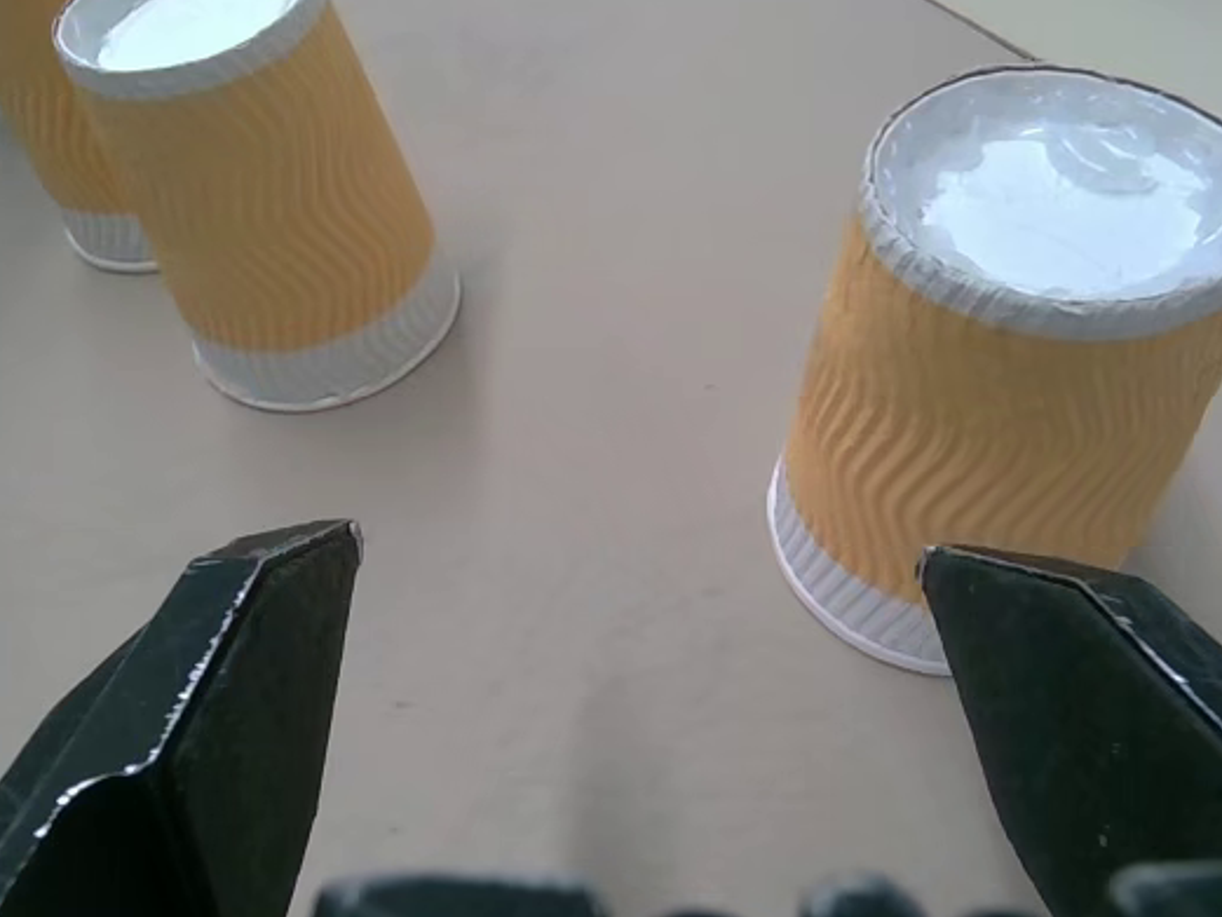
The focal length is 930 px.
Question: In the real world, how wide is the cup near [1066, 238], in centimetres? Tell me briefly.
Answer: The cup near [1066, 238] is approximately 5.8 cm in width.

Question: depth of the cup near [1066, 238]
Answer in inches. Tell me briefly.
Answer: The distance from the camera to the cup near [1066, 238] is 4.9 in.

